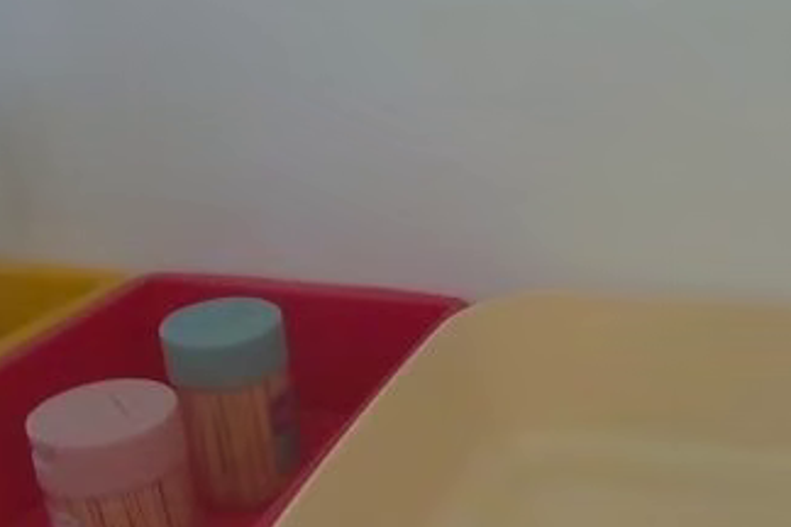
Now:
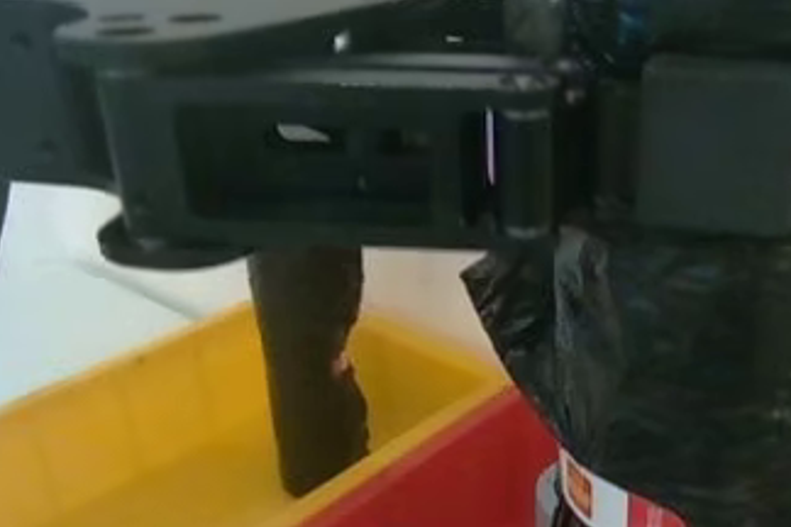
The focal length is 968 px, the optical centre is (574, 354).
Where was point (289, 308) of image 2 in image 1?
out of view
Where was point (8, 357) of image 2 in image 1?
out of view
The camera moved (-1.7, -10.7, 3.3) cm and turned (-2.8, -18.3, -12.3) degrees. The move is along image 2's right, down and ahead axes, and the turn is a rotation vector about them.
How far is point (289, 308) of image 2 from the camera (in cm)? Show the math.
Match in image 1: out of view, so can't triangulate
Estimated depth ≈ 45.2 cm
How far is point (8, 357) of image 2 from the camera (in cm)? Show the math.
Match in image 1: out of view, so can't triangulate
Estimated depth ≈ 62.8 cm
